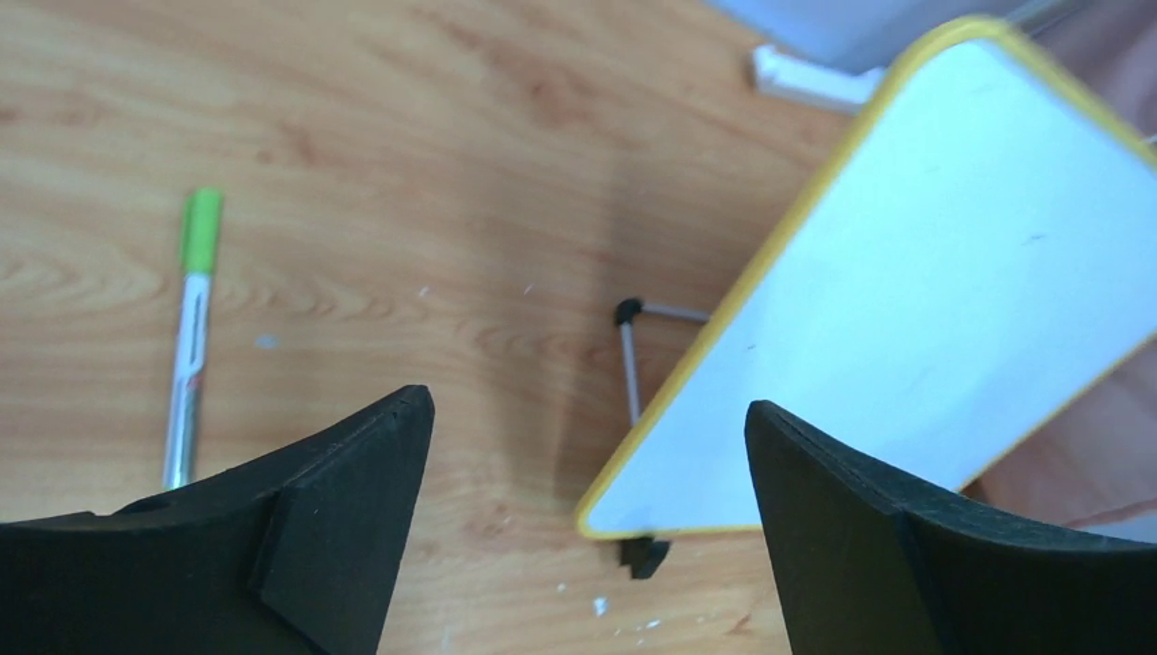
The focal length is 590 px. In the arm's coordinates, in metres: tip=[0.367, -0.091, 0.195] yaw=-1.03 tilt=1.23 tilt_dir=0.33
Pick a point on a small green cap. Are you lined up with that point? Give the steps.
Small green cap: pixel (202, 208)
Where the gripper would land if lowered vertically: (403, 458)
Offset right in the image ≈ -0.108 m
Offset up in the image ≈ 0.106 m
Image right, in the arm's axes = (cos(yaw), sin(yaw)) = (cos(-1.03), sin(-1.03)) = (0.515, -0.857)
Image up, in the arm's axes = (-sin(yaw), cos(yaw)) = (0.857, 0.515)
Move = offset right · image right + offset up · image up = -0.108 · (0.515, -0.857) + 0.106 · (0.857, 0.515) = (0.035, 0.147) m
New position = tip + move = (0.367, -0.091) + (0.035, 0.147) = (0.402, 0.056) m
Distance to move = √(0.035² + 0.147²) = 0.151 m
Lined up (within 0.02 m)? 0.151 ≥ 0.02, so no
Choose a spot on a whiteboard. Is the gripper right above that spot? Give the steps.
Whiteboard: pixel (938, 300)
Where the gripper would land if lowered vertically: (403, 458)
Offset right in the image ≈ 0.190 m
Offset up in the image ≈ 0.071 m
Image right, in the arm's axes = (cos(yaw), sin(yaw)) = (cos(-1.03), sin(-1.03)) = (0.515, -0.857)
Image up, in the arm's axes = (-sin(yaw), cos(yaw)) = (0.857, 0.515)
Move = offset right · image right + offset up · image up = 0.190 · (0.515, -0.857) + 0.071 · (0.857, 0.515) = (0.159, -0.126) m
New position = tip + move = (0.367, -0.091) + (0.159, -0.126) = (0.526, -0.217) m
Distance to move = √(0.159² + (-0.126)²) = 0.203 m
Lined up (within 0.02 m)? 0.203 ≥ 0.02, so no
